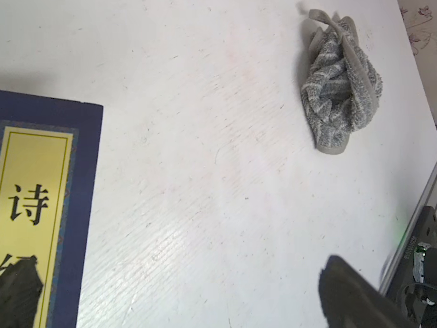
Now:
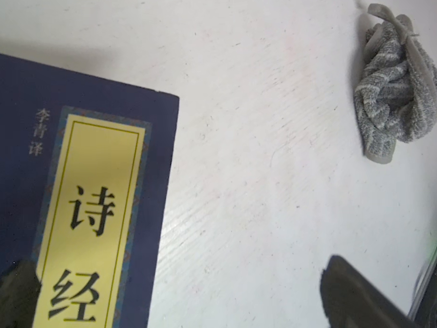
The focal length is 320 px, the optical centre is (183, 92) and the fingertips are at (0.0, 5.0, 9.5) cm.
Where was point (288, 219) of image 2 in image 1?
[237, 209]
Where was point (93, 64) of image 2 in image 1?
[34, 85]
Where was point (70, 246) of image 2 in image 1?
[10, 235]
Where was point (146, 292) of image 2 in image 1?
[78, 269]
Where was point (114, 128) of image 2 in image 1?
[46, 135]
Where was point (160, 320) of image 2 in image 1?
[109, 303]
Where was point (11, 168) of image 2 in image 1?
out of view
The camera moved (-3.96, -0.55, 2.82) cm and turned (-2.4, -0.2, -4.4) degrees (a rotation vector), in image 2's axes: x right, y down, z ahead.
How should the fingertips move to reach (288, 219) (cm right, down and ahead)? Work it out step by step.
Same point in image 1: (237, 209)
Lens distortion: small
Without the rotation = (237, 209) rotated by (2.4, 0.2, 4.4) degrees = (229, 198)
Parallax in x = 229 − 288 = -59 px
Pixels from centre = 229 − 183 = 46 px
Depth = (focal length × move right − pixels from centre × move ahead) / parallax = (320 × (-3.96) − 46 × 2.82) / (-59) = (-1267.2 − 129.72) / (-59) = -1396.92 / (-59) = 23.7 cm
Right of the camera ≈ 7.8 cm
Down from the camera ≈ 8.8 cm
From the fingertips = (right, down, depth) − fingertips = (7.8, 8.8, 23.7) − (0.0, 5.0, 9.5) = (7.8, 3.8, 14.2) cm
Between the fingers? no
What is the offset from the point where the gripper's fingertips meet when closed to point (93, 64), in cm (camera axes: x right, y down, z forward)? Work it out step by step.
Same point in image 1: (34, 85)
Lens distortion: small
Without the rotation = (34, 85) rotated by (2.4, 0.2, 4.4) degrees = (36, 60)
Parallax in x = 36 − 93 = -57 px
Pixels from centre = 36 − 183 = -147 px
Depth = (focal length × move right − pixels from centre × move ahead) / parallax = (320 × (-3.96) − (-147) × 2.82) / (-57) = (-1267.2 − (-414.54)) / (-57) = -852.66 / (-57) = 15.0 cm
Right of the camera = (x − centre x) × depth / focal length = (93 − 183) × 15.0 / 320 = -4.2 cm
Down from the camera = (y − centre y) × depth / focal length = (64 − 92) × 15.0 / 320 = -1.3 cm
From the fingertips = (right, down, depth) − fingertips = (-4.2, -1.3, 15.0) − (0.0, 5.0, 9.5) = (-4.2, -6.3, 5.5) cm
Between the fingers? no
